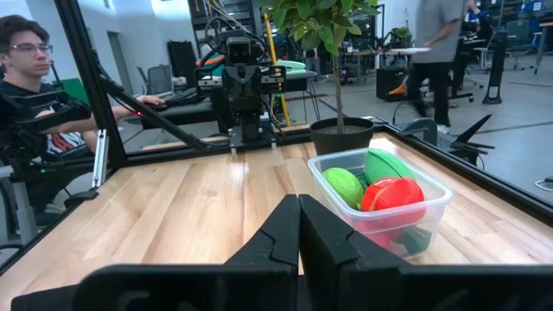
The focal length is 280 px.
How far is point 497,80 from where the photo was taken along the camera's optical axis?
3.574 m

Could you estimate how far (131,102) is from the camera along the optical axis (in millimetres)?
724

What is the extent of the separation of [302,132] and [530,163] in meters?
2.384

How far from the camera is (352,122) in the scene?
56.2 cm

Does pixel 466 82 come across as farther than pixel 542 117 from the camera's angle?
Yes

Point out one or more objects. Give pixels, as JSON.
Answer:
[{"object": "seated person", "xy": [30, 90]}]

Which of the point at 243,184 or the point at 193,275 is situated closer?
the point at 193,275

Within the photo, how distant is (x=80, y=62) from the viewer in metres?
0.638

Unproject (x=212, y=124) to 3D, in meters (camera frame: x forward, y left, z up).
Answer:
(1.135, 0.255, 0.133)

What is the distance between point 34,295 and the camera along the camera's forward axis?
30.1 cm

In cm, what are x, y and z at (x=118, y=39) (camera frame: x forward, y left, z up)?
(420.1, 235.9, 178.7)

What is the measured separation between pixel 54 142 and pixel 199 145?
2.804 feet

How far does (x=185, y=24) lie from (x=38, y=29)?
3.554 meters

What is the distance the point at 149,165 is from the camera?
731mm

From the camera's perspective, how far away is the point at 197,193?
54.5 cm

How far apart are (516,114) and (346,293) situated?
164.97 inches

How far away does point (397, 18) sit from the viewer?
4109mm

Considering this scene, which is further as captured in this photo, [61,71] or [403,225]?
[61,71]
